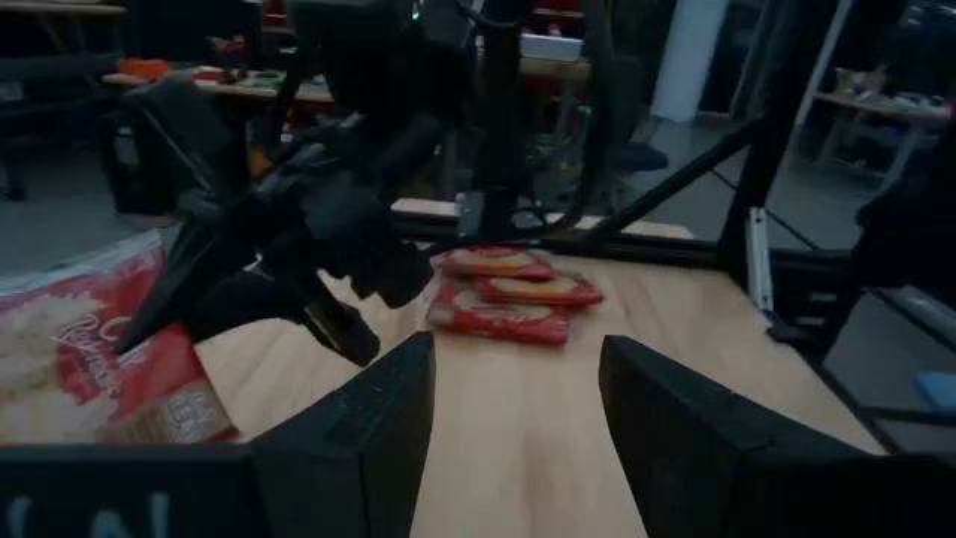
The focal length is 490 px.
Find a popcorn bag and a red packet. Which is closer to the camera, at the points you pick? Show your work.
Popcorn bag: at (84, 395), depth ≈ 21.7 cm
Red packet: at (535, 323), depth ≈ 55.0 cm
Depths: 21.7 < 55.0
Closer: popcorn bag
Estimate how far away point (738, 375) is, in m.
0.527
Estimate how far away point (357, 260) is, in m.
0.238
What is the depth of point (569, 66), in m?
2.644
